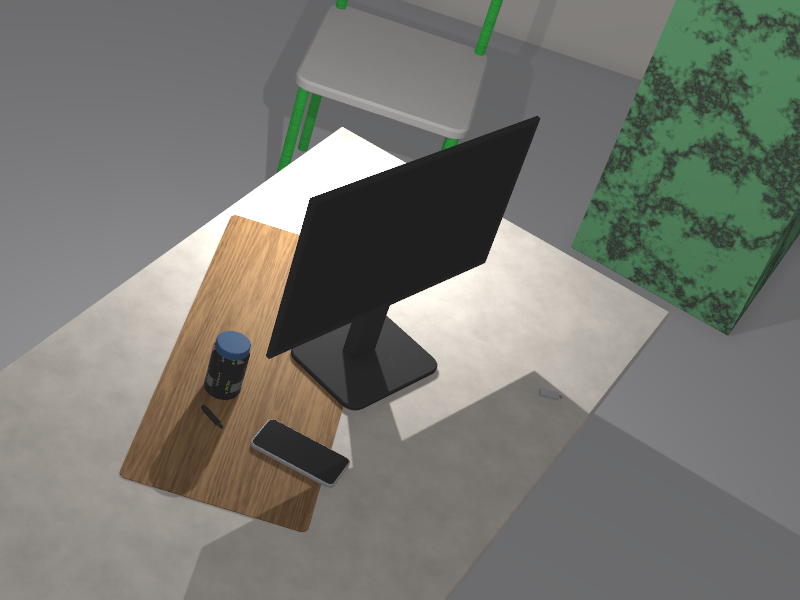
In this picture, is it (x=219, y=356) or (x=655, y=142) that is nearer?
(x=219, y=356)

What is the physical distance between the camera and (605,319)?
2877 millimetres

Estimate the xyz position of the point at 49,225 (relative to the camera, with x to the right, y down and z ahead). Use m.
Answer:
(-0.857, -0.182, 3.749)

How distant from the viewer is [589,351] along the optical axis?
2.793 m

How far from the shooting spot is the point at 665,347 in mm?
4020

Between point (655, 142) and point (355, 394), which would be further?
point (655, 142)

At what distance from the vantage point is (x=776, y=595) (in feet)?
11.287

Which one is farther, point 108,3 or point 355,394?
point 108,3

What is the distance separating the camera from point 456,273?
8.671 ft

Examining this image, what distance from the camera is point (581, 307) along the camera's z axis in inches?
113.62

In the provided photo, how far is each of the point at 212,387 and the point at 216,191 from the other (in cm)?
165.5

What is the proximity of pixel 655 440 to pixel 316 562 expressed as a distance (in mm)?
1655

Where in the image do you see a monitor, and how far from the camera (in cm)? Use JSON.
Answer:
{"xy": [391, 261], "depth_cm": 244.8}

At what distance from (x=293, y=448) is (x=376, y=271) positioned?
0.308m

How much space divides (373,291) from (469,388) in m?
0.283

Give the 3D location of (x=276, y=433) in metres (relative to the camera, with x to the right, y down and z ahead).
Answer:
(-0.195, 0.210, 2.418)

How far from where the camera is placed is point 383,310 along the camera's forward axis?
2.558 metres

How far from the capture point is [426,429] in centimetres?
252.7
